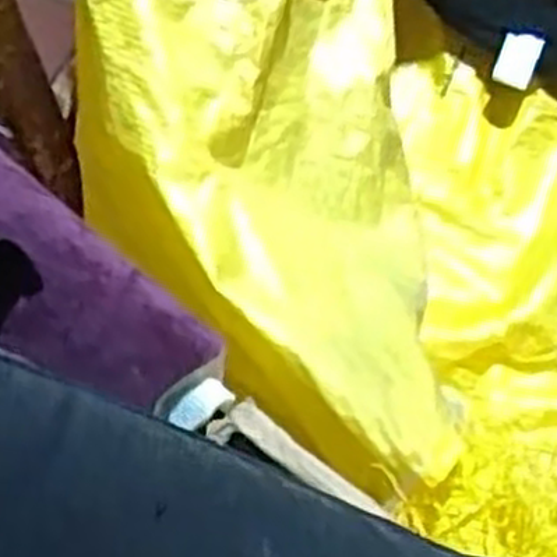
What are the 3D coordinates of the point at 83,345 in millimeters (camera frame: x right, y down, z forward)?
(-81, 29, 435)

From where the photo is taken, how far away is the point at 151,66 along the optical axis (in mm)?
490

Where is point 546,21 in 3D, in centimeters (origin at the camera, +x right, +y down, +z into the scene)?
(20.1, -19.0, 79.0)

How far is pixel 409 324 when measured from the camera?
51.3 cm

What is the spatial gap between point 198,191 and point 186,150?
0.020m

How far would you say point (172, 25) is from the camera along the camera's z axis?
1.733 feet

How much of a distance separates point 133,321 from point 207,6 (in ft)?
0.597

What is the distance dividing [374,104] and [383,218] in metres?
0.063

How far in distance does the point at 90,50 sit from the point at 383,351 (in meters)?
0.197

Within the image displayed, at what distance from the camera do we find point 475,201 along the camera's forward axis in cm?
78.8

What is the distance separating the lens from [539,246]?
2.488ft

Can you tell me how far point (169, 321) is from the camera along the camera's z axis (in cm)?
43.3

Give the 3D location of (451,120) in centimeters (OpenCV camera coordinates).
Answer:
(13.4, -11.9, 80.8)

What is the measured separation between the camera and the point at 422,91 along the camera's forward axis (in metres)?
0.826

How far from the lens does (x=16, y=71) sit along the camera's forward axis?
0.604 m

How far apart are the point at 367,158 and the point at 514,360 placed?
214 millimetres

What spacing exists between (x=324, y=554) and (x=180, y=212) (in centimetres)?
23.9

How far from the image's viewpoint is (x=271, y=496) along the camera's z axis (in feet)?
0.974
